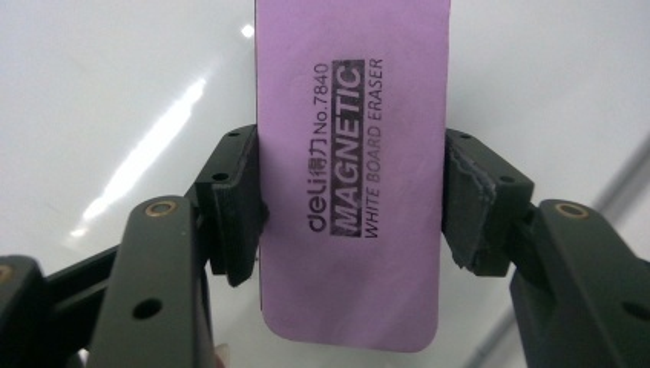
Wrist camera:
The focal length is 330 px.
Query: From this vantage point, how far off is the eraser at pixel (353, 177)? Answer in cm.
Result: Measured from the camera, the eraser at pixel (353, 177) is 9.6 centimeters away.
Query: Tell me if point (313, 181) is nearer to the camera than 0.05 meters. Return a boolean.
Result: False
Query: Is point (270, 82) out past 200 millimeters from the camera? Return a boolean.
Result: False
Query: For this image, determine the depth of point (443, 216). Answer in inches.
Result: The distance from the camera to point (443, 216) is 3.9 inches.
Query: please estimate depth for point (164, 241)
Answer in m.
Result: Point (164, 241) appears at a camera distance of 0.065 meters.
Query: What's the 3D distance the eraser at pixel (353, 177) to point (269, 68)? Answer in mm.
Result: The distance separating the eraser at pixel (353, 177) and point (269, 68) is roughly 41 millimeters.
